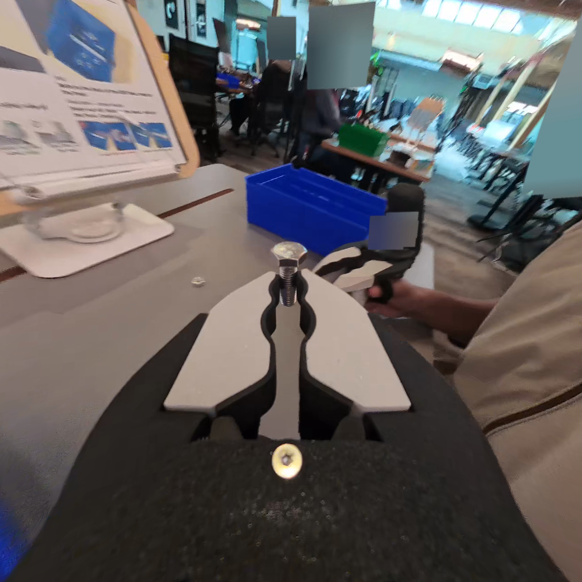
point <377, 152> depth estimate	161.1cm
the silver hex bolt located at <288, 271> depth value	12.4cm
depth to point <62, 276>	35.3cm
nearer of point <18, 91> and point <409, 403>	point <409, 403>
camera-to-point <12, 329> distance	28.3cm
